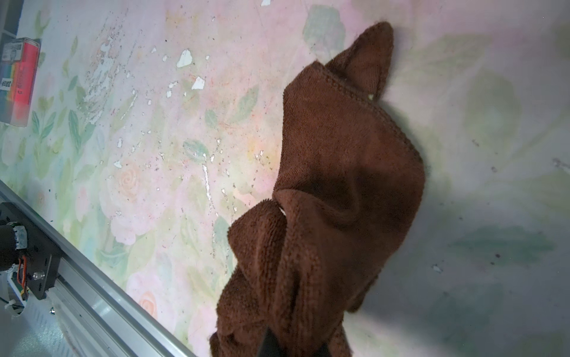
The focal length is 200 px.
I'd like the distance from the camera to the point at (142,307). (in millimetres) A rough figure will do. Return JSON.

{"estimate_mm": 214}

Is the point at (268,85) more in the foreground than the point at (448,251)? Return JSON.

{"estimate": false}

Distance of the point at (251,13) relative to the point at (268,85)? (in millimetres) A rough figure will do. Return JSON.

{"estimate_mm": 72}

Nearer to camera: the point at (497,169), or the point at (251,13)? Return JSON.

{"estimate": "point at (497,169)"}

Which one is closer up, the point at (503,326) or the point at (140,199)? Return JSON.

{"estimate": "point at (503,326)"}

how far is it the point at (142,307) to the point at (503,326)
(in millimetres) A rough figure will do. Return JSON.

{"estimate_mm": 296}

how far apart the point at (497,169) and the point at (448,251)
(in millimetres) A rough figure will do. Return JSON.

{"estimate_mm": 51}

